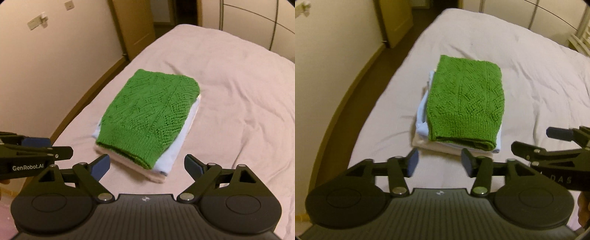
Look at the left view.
Under 300 cm from the camera, the wooden door at column 136, row 24? Return JSON.
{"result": true}
Need to know the nearer one: the point at column 191, row 103 or the point at column 116, row 151. Return JSON.
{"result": "point at column 116, row 151"}
So how far is the point at column 215, row 41 from the wooden door at column 136, row 24 in cm? Return JSON.
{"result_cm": 121.1}
depth from camera for the point at column 195, row 83
Answer in cm. Return JSON.
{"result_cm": 37.7}
Which is closer: the point at column 148, row 154, the point at column 125, row 112? Return JSON.
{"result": "point at column 148, row 154"}
